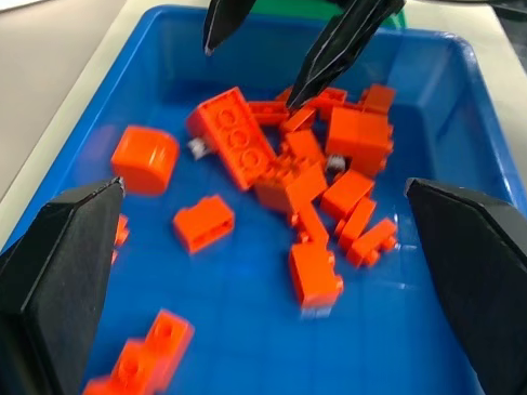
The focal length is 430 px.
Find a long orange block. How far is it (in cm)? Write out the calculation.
Pixel: (338, 202)
Edges: (334, 181), (356, 203)
Span in pixels = sqrt((356 - 334)^2 + (203 - 181)^2) = 31 px
Actual span: about 1.9 cm
Depth = focal length * actual span / span in pixels = 430 * 1.9 / 31 = 26.4 cm
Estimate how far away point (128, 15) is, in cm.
41.7
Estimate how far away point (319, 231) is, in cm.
23.5
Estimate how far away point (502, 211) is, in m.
0.072
